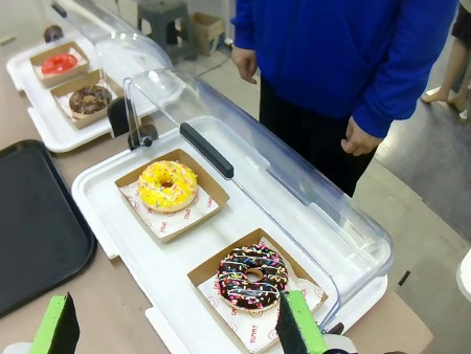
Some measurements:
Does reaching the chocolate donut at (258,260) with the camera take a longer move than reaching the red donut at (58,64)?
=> no
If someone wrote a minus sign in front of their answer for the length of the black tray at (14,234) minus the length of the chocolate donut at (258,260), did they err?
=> yes
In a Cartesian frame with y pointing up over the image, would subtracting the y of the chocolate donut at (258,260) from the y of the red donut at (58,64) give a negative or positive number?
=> positive
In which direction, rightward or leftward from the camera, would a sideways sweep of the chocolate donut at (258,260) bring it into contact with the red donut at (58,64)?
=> leftward
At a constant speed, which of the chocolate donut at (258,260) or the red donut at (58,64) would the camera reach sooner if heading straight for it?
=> the chocolate donut
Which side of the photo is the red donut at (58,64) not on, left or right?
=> right
